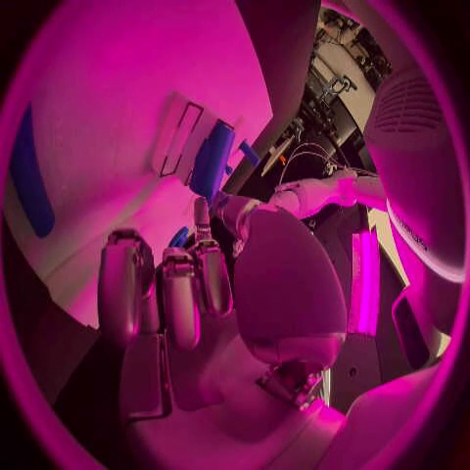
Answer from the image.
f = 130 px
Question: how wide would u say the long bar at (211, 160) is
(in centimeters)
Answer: Around 3.1 centimeters, I'd say.

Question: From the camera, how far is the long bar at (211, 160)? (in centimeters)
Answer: Its depth is about 11.5 centimeters.

